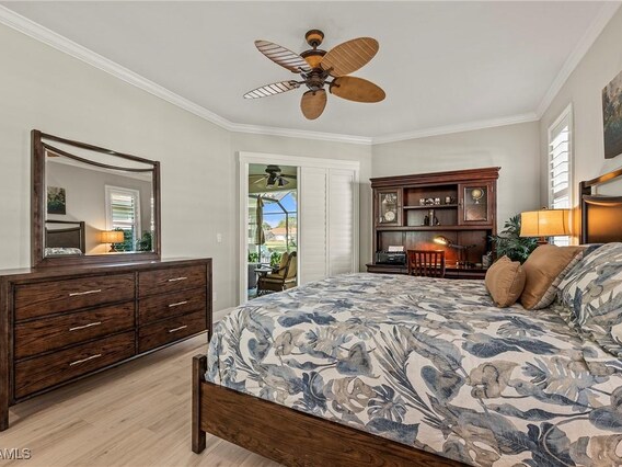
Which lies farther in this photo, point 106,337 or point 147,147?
point 147,147

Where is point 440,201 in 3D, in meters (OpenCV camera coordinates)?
(1.83, -0.46, 4.67)

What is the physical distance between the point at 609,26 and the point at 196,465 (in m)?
3.70

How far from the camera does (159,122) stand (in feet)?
11.3

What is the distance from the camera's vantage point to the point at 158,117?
11.3 feet

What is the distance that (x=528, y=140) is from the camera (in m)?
4.18

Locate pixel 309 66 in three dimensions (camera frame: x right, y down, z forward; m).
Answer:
(-0.01, -1.18, 2.32)

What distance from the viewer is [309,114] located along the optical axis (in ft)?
9.38

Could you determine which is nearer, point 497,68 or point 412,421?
point 412,421

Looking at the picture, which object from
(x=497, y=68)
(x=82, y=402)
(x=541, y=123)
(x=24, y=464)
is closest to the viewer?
(x=24, y=464)

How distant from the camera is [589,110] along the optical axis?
2597mm

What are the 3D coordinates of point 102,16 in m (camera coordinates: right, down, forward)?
(-1.48, -1.53, 2.30)

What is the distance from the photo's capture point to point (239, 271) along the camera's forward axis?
4.54 metres

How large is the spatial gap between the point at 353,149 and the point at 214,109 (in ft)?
7.20

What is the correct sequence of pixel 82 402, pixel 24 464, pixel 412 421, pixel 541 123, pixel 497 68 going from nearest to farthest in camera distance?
pixel 412 421, pixel 24 464, pixel 82 402, pixel 497 68, pixel 541 123

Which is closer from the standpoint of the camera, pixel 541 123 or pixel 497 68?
pixel 497 68

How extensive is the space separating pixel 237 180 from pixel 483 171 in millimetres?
3210

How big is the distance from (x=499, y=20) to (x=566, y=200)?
1.90m

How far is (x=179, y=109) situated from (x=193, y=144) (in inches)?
16.0

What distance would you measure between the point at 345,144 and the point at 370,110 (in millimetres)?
1110

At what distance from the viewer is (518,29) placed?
8.05 ft

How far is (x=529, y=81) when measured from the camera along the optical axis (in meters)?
3.29

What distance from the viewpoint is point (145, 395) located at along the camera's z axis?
7.59 ft
